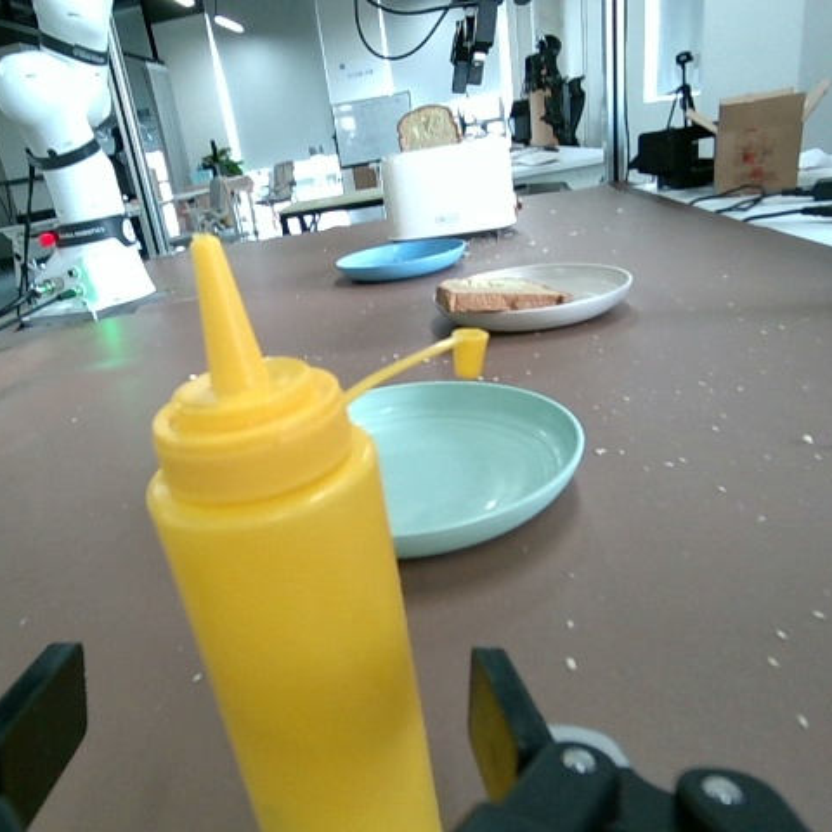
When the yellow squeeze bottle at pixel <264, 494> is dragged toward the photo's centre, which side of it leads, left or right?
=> right
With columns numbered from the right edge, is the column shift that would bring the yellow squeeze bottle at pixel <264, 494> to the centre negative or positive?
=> negative
